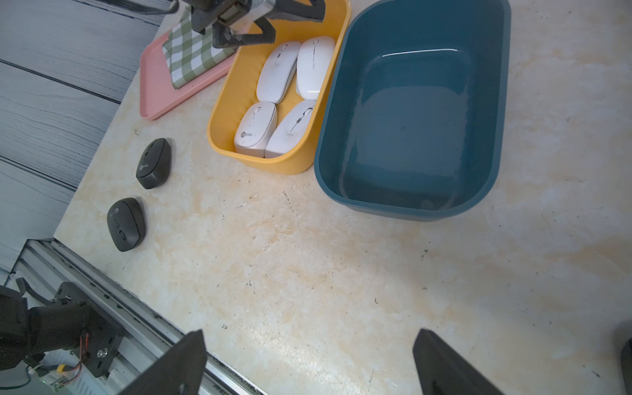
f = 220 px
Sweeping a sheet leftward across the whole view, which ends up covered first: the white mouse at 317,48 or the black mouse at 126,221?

the white mouse

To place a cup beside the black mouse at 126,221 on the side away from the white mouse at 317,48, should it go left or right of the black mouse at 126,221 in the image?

left

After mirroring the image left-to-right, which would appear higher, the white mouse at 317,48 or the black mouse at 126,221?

the white mouse

